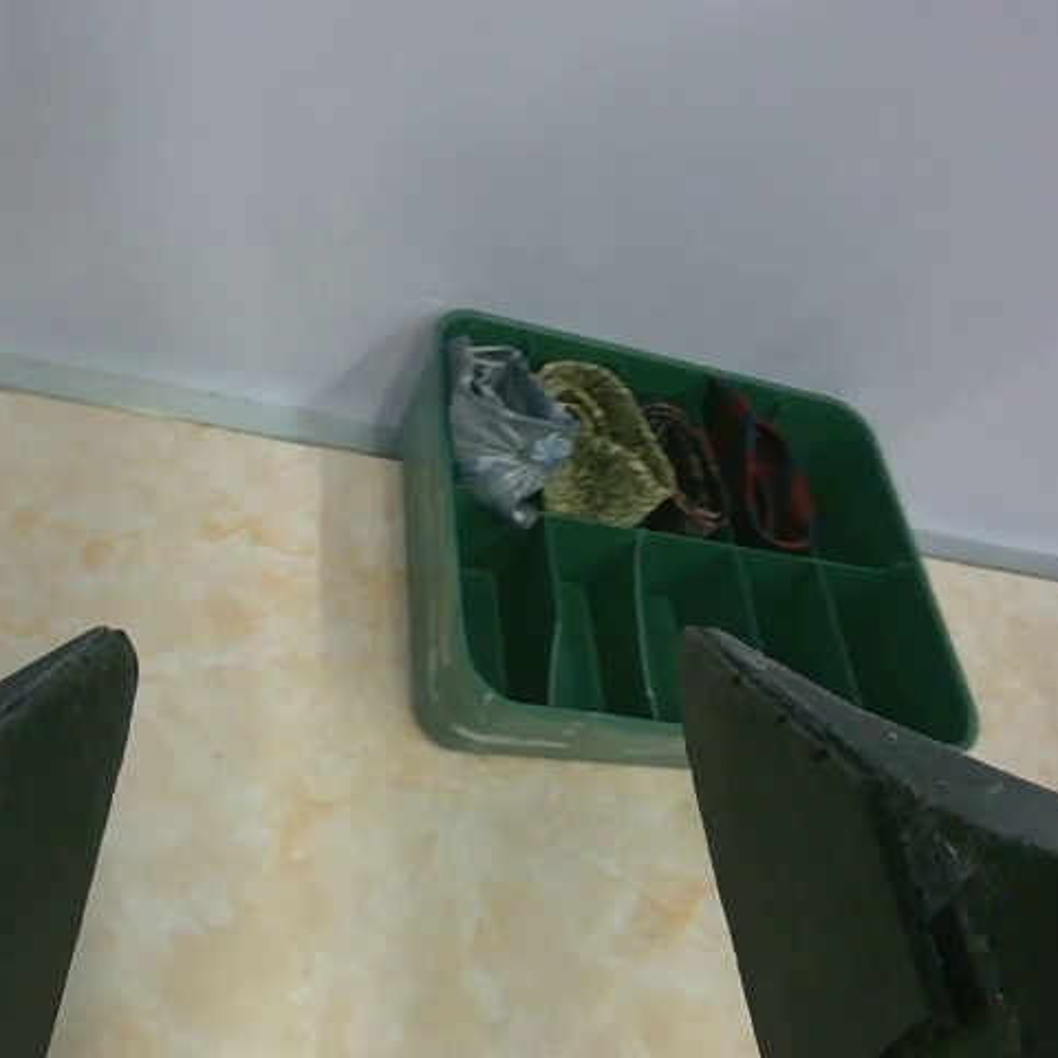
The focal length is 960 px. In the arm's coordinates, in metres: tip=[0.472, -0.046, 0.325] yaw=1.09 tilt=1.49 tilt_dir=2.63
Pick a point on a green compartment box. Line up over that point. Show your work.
Green compartment box: at (519, 649)
Going straight down, the gripper lands at: (163, 987)
Offset right in the picture ~ 0.156 m
Offset up in the picture ~ 0.167 m
Picture right, in the arm's axes = (cos(yaw), sin(yaw)) = (cos(1.09), sin(1.09)) = (0.462, 0.887)
Picture up, in the arm's axes = (-sin(yaw), cos(yaw)) = (-0.887, 0.462)
Move = offset right * picture right + offset up * picture up = 0.156 * (0.462, 0.887) + 0.167 * (-0.887, 0.462) = (-0.076, 0.216) m
Goal = tip + move = (0.472, -0.046) + (-0.076, 0.216) = (0.396, 0.170) m
Distance to move = sqrt((-0.076)**2 + 0.216**2) = 0.229 m
Lined up already (within 0.02 m)? 0.229 >= 0.02, so no
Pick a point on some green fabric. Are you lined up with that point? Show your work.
Green fabric: at (609, 486)
Going straight down, the gripper lands at: (163, 987)
Offset right in the picture ~ 0.187 m
Offset up in the picture ~ 0.238 m
Picture right, in the arm's axes = (cos(yaw), sin(yaw)) = (cos(1.09), sin(1.09)) = (0.462, 0.887)
Picture up, in the arm's axes = (-sin(yaw), cos(yaw)) = (-0.887, 0.462)
Move = offset right * picture right + offset up * picture up = 0.187 * (0.462, 0.887) + 0.238 * (-0.887, 0.462) = (-0.125, 0.276) m
Goal = tip + move = (0.472, -0.046) + (-0.125, 0.276) = (0.347, 0.230) m
Distance to move = sqrt((-0.125)**2 + 0.276**2) = 0.303 m
Lined up (within 0.02 m)? 0.303 >= 0.02, so no
